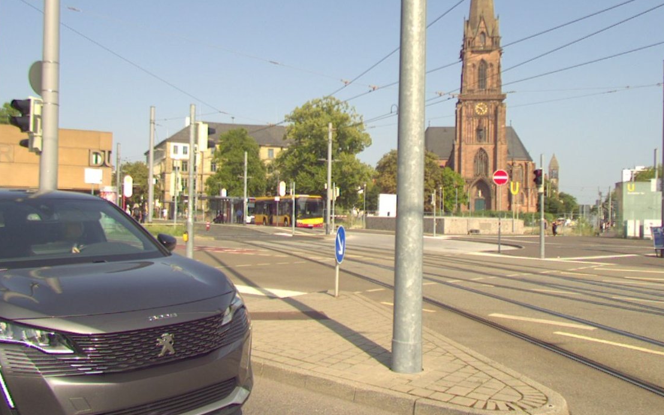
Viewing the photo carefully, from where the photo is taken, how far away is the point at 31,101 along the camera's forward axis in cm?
964

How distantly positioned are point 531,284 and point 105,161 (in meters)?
42.7

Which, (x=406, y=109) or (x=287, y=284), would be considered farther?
(x=287, y=284)

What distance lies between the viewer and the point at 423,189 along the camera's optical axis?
16.3ft

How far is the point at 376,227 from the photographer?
2300 inches

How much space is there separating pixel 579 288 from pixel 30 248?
11.0 m

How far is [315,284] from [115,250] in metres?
8.46

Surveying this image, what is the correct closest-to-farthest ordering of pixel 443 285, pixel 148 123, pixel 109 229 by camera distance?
1. pixel 109 229
2. pixel 443 285
3. pixel 148 123

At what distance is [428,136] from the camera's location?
501cm

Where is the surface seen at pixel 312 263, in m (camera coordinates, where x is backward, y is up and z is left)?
(-18.07, -1.66, 0.60)

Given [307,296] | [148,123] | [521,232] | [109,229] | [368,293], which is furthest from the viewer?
[521,232]

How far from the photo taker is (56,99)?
394 inches

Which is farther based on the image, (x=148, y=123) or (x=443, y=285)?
(x=148, y=123)

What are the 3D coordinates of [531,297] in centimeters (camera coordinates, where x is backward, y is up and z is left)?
(-1107, -160, -365)

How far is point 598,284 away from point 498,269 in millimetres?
3904

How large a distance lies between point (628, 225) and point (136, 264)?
46.8 m

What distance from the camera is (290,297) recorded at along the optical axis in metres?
10.3

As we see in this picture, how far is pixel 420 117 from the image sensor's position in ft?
16.0

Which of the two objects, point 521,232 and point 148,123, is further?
point 521,232

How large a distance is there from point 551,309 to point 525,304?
643 millimetres

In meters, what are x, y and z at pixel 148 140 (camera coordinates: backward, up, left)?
(-33.88, 3.74, 10.53)

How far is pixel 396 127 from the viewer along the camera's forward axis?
194 inches

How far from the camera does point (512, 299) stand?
10754 mm
